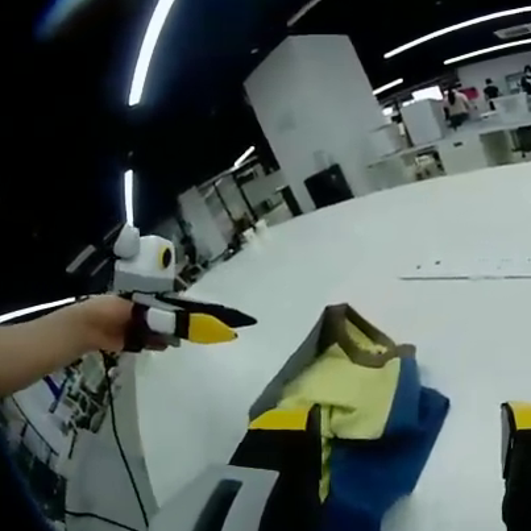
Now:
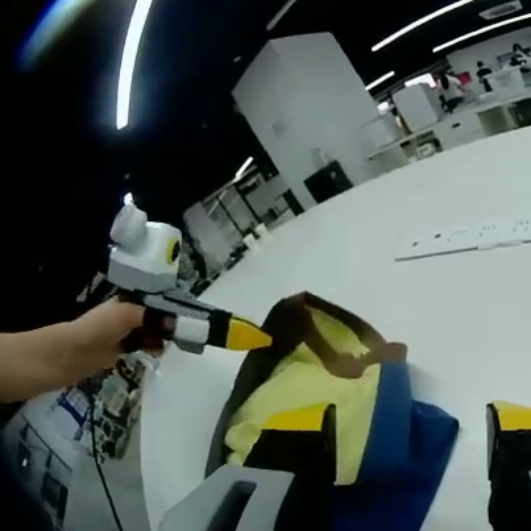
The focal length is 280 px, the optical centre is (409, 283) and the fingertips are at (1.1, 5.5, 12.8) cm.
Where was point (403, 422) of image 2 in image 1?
[414, 399]
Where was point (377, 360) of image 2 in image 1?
[396, 355]
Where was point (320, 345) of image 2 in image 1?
[348, 344]
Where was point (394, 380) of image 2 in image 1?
[408, 370]
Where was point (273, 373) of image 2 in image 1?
[313, 363]
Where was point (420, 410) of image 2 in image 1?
[425, 392]
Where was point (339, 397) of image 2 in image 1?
[364, 382]
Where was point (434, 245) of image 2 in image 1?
[436, 270]
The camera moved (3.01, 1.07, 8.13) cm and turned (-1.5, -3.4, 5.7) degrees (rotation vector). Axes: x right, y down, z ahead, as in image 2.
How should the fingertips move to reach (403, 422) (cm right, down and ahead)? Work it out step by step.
In image 1: (414, 399)
Lens distortion: noticeable, but triangulation still works here
Without the rotation = (414, 399) rotated by (1.5, 3.4, -5.7) degrees = (442, 389)
Shift in x = 442 - 403 = 39 px
Pixels from centre = 442 - 409 = 33 px
Depth = (focal length × move right - pixels from centre × move ahead) / shift = (280 × 3.01 - 33 × 8.13) / 39 = (842.8 - 268.29) / 39 = 574.51 / 39 = 14.7 cm
Right of the camera ≈ -0.4 cm
Down from the camera ≈ 8.0 cm
Offset = (right, down, depth) - fingertips = (-0.4, 8.0, 14.7) - (1.1, 5.5, 12.8) = (-1.5, 2.5, 1.9) cm
Between the fingers? no
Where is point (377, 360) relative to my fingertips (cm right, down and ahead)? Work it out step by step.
In image 1: (396, 355)
Lens distortion: small
Without the rotation = (396, 355) rotated by (1.5, 3.4, -5.7) degrees = (419, 347)
Shift in x = 419 - 377 = 42 px
Pixels from centre = 419 - 409 = 10 px
Depth = (focal length × move right - pixels from centre × move ahead) / shift = (280 × 3.01 - 10 × 8.13) / 42 = (842.8 - 81.3) / 42 = 761.5 / 42 = 18.1 cm
Right of the camera ≈ -2.2 cm
Down from the camera ≈ 5.1 cm
Offset = (right, down, depth) - fingertips = (-2.2, 5.1, 18.1) - (1.1, 5.5, 12.8) = (-3.3, -0.4, 5.3) cm
Between the fingers? no
